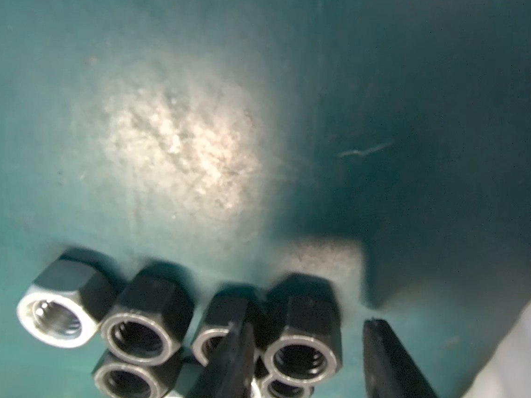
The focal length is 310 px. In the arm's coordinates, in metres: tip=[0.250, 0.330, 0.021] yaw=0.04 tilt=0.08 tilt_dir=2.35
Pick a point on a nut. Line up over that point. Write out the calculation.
Nut: pixel (300, 355)
Spot straight below the gripper: (302, 346)
Offset right in the image ≈ -0.001 m
Offset up in the image ≈ -0.004 m
Image right, in the arm's axes = (cos(yaw), sin(yaw)) = (cos(0.04), sin(0.04)) = (0.999, 0.040)
Image up, in the arm's axes = (-sin(yaw), cos(yaw)) = (-0.040, 0.999)
Move = offset right * image right + offset up * image up = -0.001 * (0.999, 0.040) + (-0.004) * (-0.040, 0.999) = (-0.001, -0.004) m
Target = tip + move = (0.250, 0.330) + (-0.001, -0.004) = (0.249, 0.326) m
Length of the move = sqrt((-0.001)^2 + (-0.004)^2) = 0.004 m
Lined up to begin with (within 0.02 m)? 0.004 < 0.02, so yes
